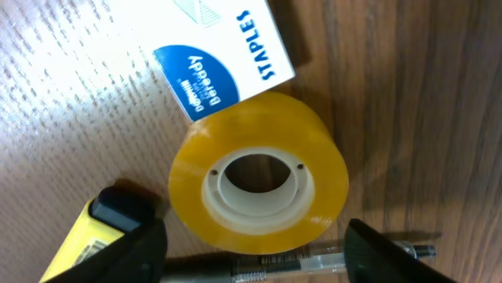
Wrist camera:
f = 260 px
<question>the depth at the yellow tape roll (centimeters)? Number only.</question>
<answer>9.2</answer>
<question>Looking at the yellow tape roll, how wide is it (centimeters)? Number only.</question>
<answer>5.4</answer>
